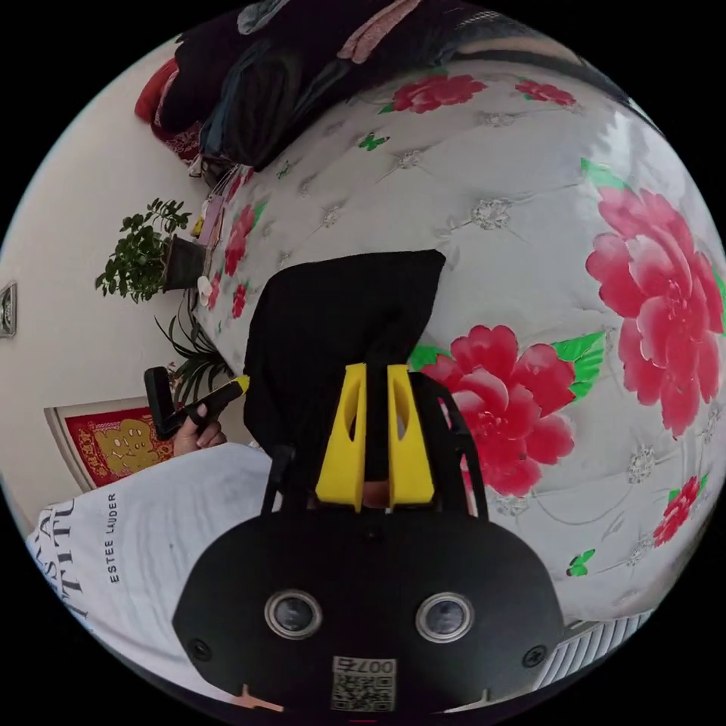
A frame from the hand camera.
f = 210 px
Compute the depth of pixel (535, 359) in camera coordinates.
The camera is 11.9 centimeters from pixel (535, 359).

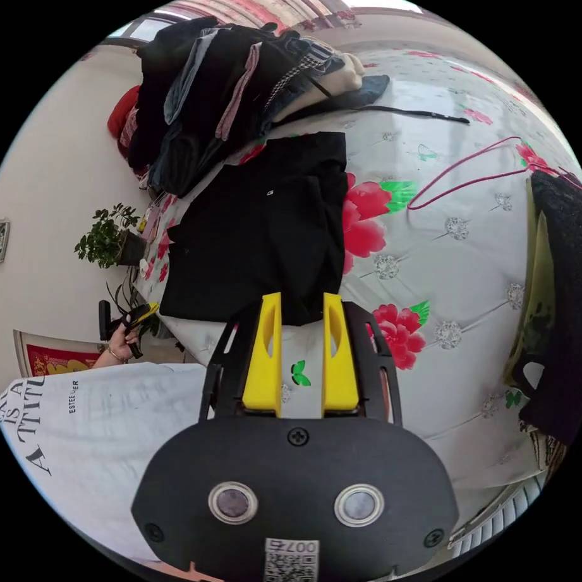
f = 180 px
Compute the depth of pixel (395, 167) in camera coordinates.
The camera is 22.0 centimeters from pixel (395, 167).

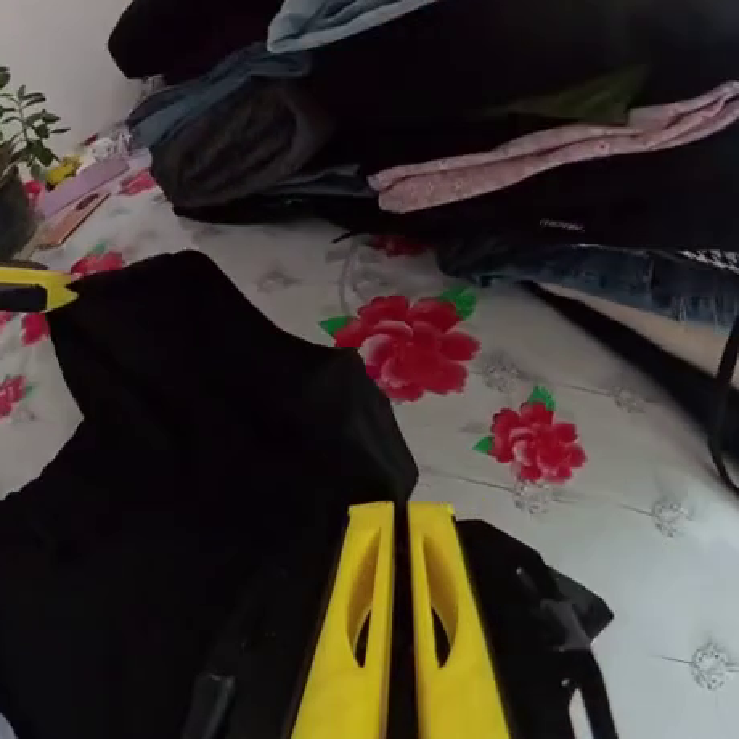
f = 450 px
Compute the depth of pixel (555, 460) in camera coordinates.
The camera is 34.0 centimeters from pixel (555, 460).

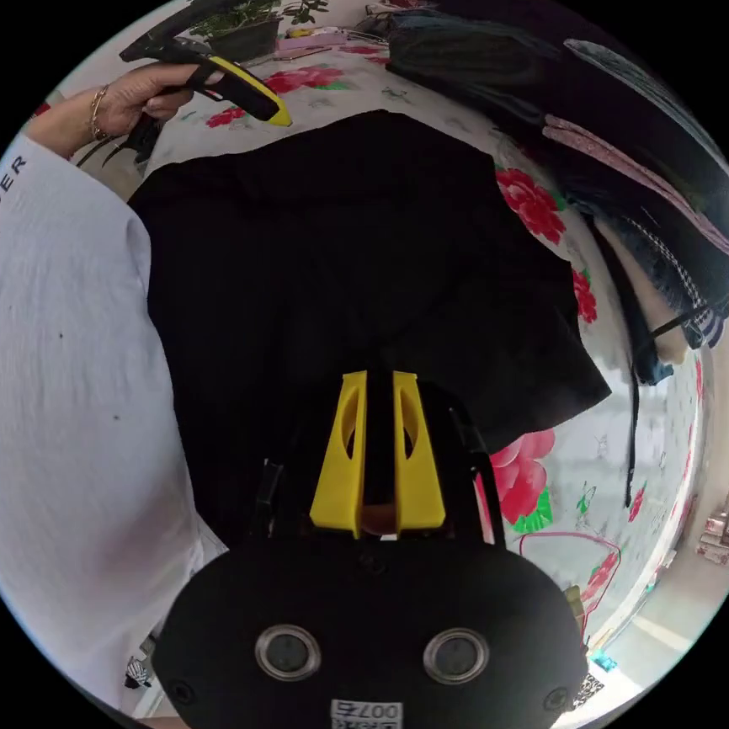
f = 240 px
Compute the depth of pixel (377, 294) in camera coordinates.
The camera is 20.9 centimeters from pixel (377, 294).

